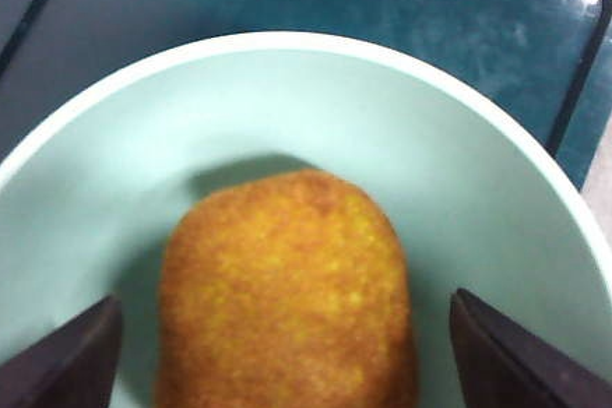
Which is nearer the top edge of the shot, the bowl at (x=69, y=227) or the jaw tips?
the bowl at (x=69, y=227)
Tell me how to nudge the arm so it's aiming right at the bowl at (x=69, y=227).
left 4.7 cm and up 1.0 cm
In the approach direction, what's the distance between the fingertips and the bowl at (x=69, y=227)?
around 1.6 cm
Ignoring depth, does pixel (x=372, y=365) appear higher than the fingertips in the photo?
no
